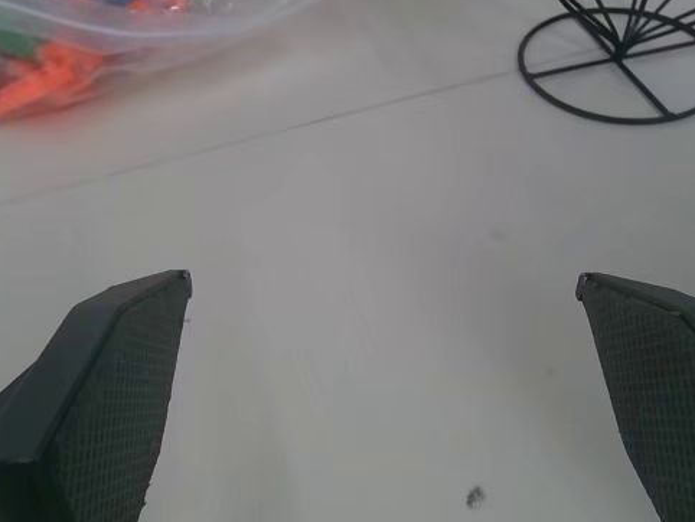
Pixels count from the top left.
<question>ok so the point at column 117, row 475 and the point at column 254, row 173, which one is further away from the camera in this shot
(A) the point at column 254, row 173
(B) the point at column 117, row 475</question>
<answer>(A)</answer>
<question>Could you check which is nearer to the camera, the point at column 155, row 64 or the point at column 152, row 463?
(A) the point at column 152, row 463
(B) the point at column 155, row 64</question>
<answer>(A)</answer>
<question>Checking: how far is the point at column 626, row 51 from my camera right now?
(A) 721 millimetres
(B) 345 millimetres
(C) 1507 millimetres</question>
<answer>(B)</answer>
<question>Is the point at column 139, row 294 further away from the camera than the point at column 426, row 85?
(A) No
(B) Yes</question>
<answer>(A)</answer>
